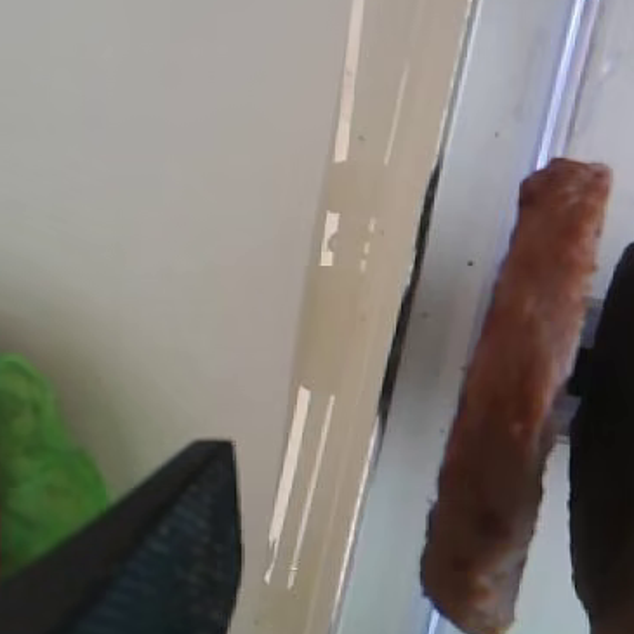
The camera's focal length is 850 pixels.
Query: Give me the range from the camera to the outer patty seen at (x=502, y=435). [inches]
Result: 4.7 inches
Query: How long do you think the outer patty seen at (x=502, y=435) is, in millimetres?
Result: 77 millimetres
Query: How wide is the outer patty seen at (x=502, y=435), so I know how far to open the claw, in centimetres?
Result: 1.3 centimetres
